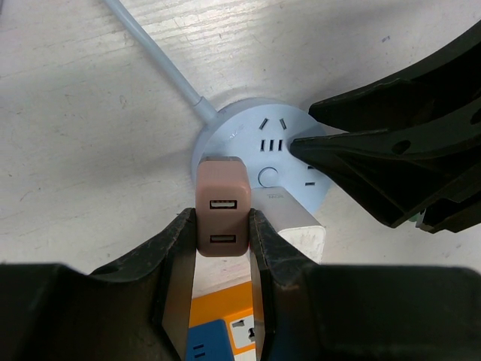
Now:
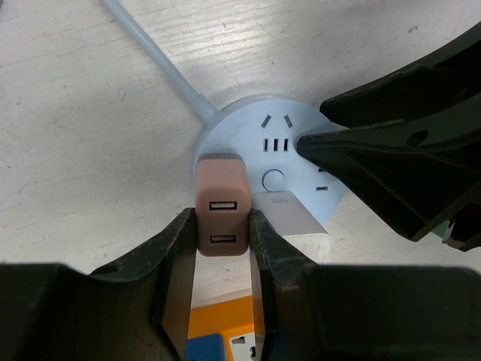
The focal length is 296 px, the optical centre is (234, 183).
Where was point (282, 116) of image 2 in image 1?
[278, 120]
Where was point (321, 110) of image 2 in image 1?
[310, 113]
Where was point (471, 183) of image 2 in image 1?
[442, 183]
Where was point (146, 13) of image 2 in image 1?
[146, 25]
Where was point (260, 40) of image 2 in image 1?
[253, 50]
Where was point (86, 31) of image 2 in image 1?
[87, 42]
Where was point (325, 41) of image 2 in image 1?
[311, 50]
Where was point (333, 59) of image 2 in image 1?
[318, 65]
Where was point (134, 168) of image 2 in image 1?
[135, 172]
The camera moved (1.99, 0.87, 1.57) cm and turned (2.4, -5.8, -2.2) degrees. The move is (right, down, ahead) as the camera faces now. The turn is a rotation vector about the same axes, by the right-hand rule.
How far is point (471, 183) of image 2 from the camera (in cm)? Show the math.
In image 1: (442, 183)
Lens distortion: small
Without the rotation = (442, 183) rotated by (-2.4, 5.8, 2.2) degrees = (490, 205)
Parallax in y = 205 − 183 = 22 px
Pixels from centre = 205 − 183 = 22 px
Depth = (focal length × move down − pixels from centre × move ahead) ÷ parallax = (296 × 0.87 − 22 × 1.57) ÷ 22 = (257.52 − 34.54) ÷ 22 = 222.98 ÷ 22 = 10.1 cm
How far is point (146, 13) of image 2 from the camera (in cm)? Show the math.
In image 1: (146, 25)
Lens distortion: small
Without the rotation = (146, 25) rotated by (-2.4, 5.8, 2.2) degrees = (185, 41)
Parallax in x = 185 − 146 = 39 px
Pixels from centre = 185 − 234 = -49 px
Depth = (focal length × move right − pixels from centre × move ahead) ÷ parallax = (296 × 1.99 − (-49) × 1.57) ÷ 39 = (589.04 − (-76.93)) ÷ 39 = 665.97 ÷ 39 = 17.1 cm
